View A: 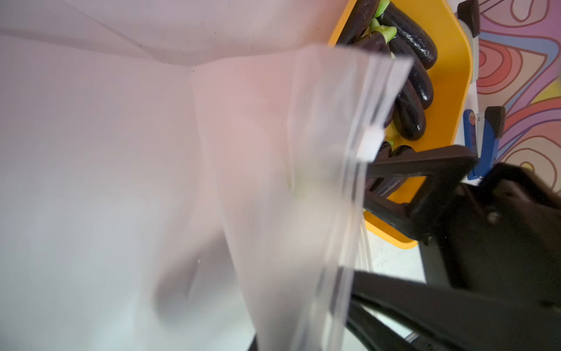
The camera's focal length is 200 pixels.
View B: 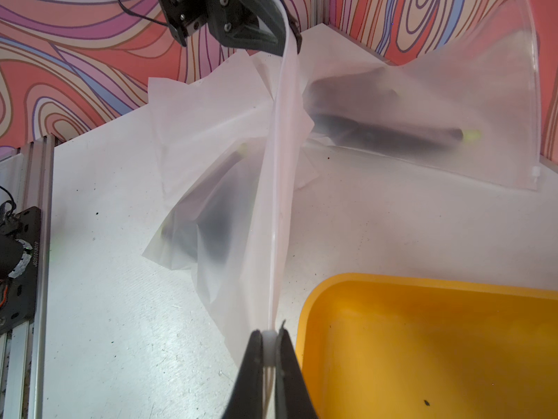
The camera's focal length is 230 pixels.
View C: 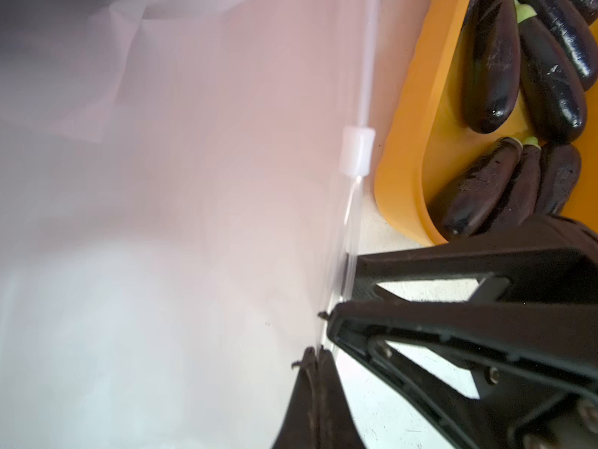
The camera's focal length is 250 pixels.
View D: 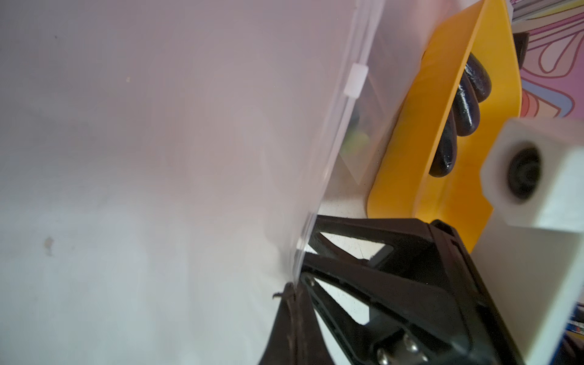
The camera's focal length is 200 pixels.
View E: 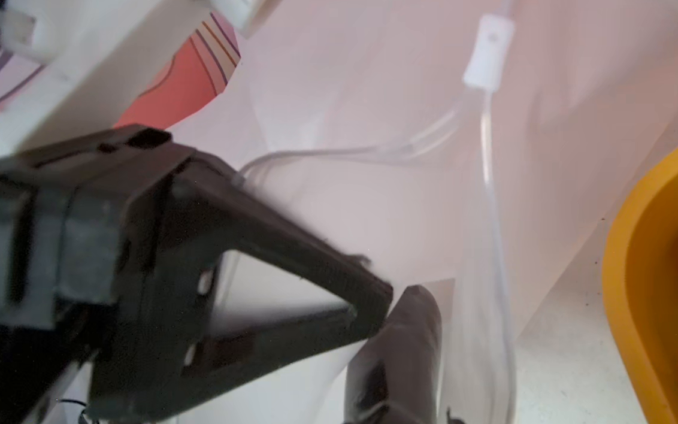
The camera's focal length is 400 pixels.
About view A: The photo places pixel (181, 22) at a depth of 21 centimetres.
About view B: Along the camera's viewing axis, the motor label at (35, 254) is 36 centimetres out.
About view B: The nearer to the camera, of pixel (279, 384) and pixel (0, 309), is pixel (279, 384).
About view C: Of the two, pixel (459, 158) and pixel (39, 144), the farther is pixel (459, 158).
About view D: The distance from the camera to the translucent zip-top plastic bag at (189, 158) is 15 centimetres.
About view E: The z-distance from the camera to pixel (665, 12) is 21 centimetres.
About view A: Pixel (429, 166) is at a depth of 12 centimetres.
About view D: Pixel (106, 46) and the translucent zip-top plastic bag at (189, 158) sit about 7 centimetres from each other.
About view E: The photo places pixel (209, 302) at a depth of 13 centimetres.
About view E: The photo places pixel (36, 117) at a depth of 10 centimetres.
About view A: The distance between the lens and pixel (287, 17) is 26 centimetres.
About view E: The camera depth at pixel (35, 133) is 10 centimetres.
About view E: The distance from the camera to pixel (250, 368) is 13 centimetres.
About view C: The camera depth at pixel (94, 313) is 16 centimetres.
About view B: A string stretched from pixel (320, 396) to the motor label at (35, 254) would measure 46 centimetres.
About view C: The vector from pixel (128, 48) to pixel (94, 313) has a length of 15 centimetres.
